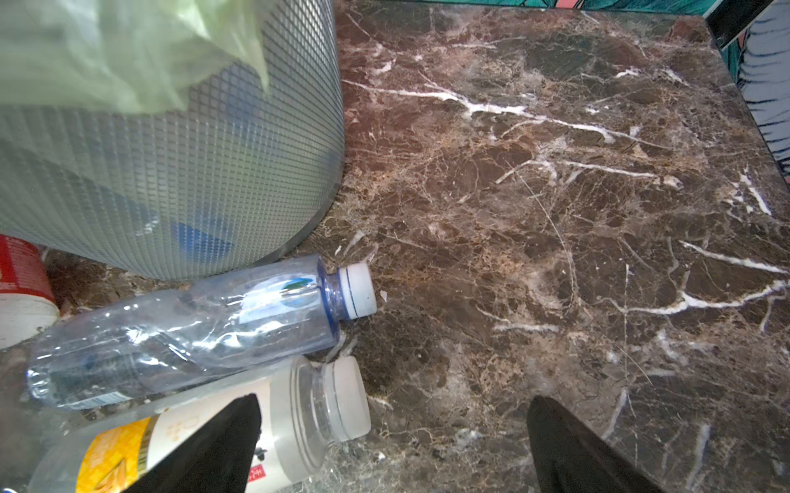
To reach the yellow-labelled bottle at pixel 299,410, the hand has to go left.
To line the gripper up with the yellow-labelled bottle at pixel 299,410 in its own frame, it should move 4 centimetres left and 4 centimetres down.
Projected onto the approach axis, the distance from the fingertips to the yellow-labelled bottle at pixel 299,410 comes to 3 centimetres.
